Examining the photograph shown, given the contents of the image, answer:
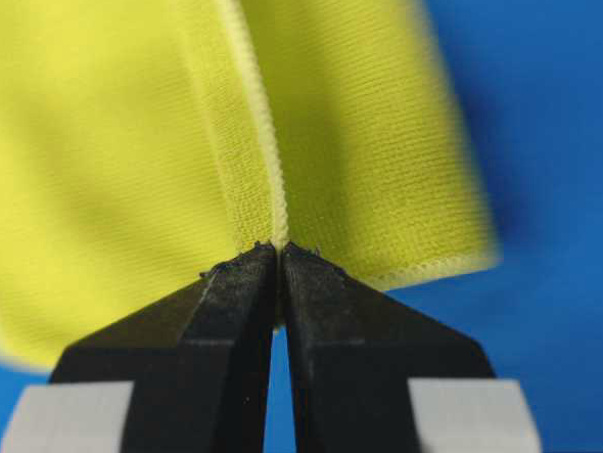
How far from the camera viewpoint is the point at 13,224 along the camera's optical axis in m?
0.222

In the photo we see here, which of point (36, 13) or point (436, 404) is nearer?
point (436, 404)

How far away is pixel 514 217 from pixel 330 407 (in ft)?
0.503

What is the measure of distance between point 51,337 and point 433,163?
13.4 cm

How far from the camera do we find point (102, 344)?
8.3 cm

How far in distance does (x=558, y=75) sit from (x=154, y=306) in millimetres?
168

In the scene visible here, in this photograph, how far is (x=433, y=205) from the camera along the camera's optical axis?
19.1 cm

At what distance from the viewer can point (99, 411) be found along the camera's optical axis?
0.075 meters

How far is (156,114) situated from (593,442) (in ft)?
0.571

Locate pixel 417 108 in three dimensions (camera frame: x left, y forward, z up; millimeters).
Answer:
(-34, 197, 35)

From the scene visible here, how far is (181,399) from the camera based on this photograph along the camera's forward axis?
7.7cm

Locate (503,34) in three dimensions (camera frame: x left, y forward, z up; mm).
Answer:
(-66, 219, 63)

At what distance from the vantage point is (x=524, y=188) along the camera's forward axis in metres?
0.215

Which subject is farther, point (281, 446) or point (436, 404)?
point (281, 446)

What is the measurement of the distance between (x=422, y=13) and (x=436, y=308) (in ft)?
0.316

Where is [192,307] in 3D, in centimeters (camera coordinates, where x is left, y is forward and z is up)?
(1.7, 10.1, -1.2)

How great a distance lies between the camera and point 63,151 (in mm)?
221

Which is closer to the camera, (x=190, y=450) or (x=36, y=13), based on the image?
(x=190, y=450)

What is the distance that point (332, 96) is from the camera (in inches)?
7.93

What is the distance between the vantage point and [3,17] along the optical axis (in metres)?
0.230
